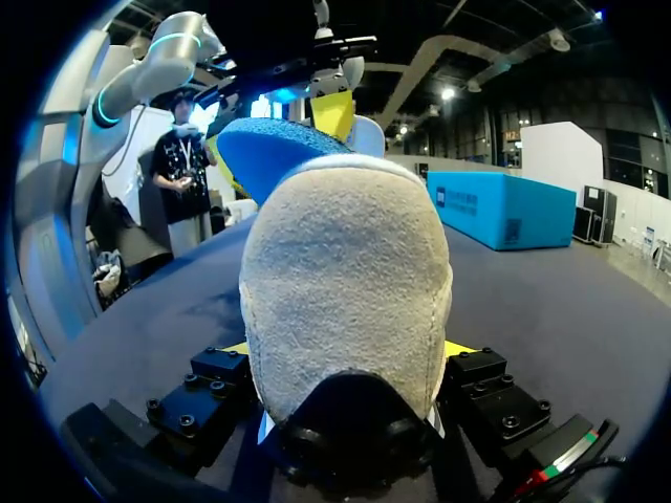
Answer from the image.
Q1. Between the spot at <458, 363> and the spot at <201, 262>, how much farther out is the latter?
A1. ~26.7 cm

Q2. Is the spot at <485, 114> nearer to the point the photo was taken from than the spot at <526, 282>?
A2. No

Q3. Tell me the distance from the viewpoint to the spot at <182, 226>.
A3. ~106.2 cm

